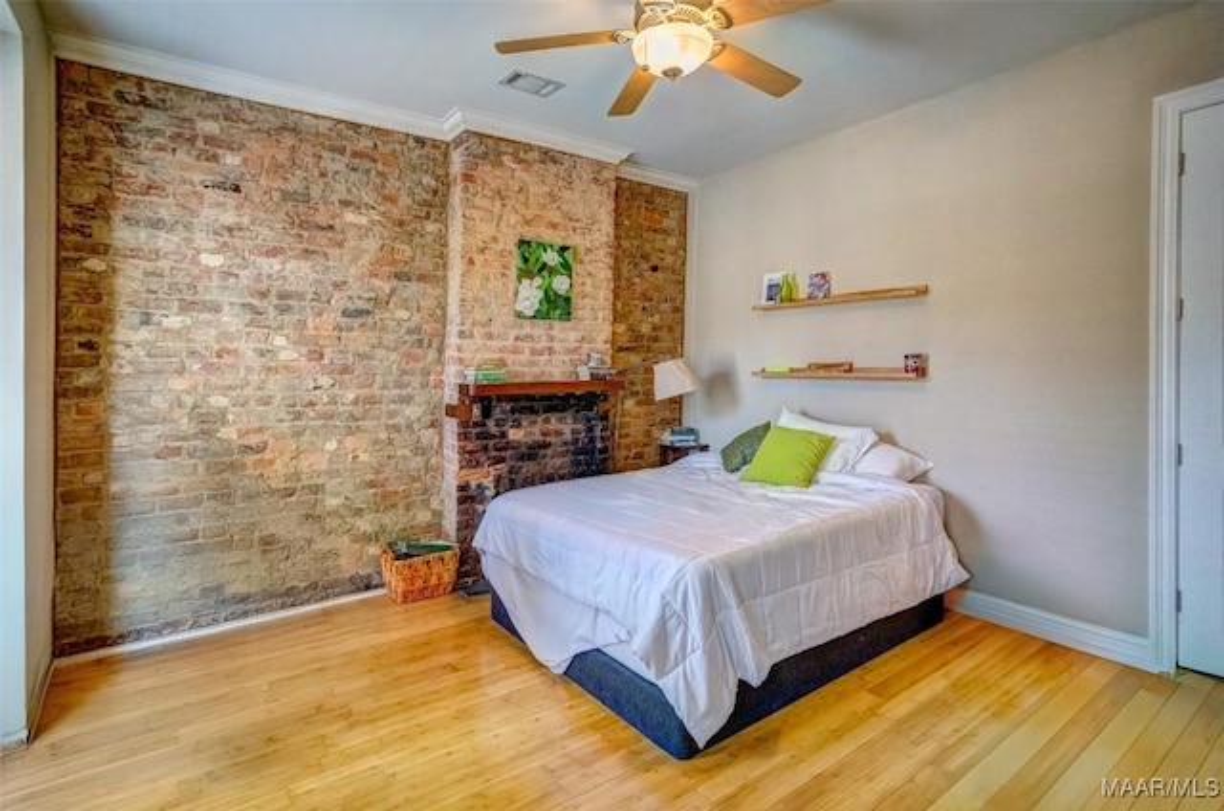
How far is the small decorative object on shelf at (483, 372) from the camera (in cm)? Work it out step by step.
Endpoints: (463, 375), (508, 372)
Real size ≈ 26.5 cm
Apparent size = √((508 − 463)² + (375 − 372)²) = 45 px
Focal length ≈ 630 px
Depth = focal length × real size ÷ apparent size = 630 × 26.5 ÷ 45 = 371.0 cm
